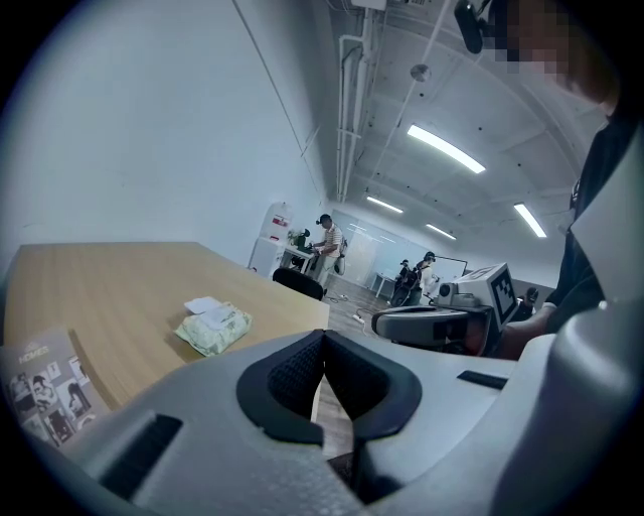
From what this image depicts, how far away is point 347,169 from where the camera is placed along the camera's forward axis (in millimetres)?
3263

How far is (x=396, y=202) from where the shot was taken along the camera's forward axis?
4.95 m

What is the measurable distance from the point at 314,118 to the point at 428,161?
9.871 ft

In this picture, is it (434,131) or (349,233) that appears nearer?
(434,131)

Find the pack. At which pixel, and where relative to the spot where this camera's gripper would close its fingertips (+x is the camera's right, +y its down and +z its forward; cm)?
(215, 328), offset (-24.5, 11.1, 17.0)

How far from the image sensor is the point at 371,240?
5.11m

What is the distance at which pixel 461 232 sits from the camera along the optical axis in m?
4.69

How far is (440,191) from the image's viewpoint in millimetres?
3871

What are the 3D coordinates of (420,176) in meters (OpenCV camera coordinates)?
(2.903, -2.302, 3.722)

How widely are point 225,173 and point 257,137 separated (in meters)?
0.46

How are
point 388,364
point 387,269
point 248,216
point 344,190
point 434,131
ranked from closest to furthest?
point 388,364, point 248,216, point 434,131, point 344,190, point 387,269

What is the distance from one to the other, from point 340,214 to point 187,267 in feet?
16.57

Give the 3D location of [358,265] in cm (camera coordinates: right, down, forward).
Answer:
(129.1, 37.3, 517.6)

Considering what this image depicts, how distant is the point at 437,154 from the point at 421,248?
3274 mm

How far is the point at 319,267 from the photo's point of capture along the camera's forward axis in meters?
3.20

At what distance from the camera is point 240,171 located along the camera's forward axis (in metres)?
1.10

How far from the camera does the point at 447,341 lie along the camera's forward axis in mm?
109

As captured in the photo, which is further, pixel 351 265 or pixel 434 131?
pixel 351 265
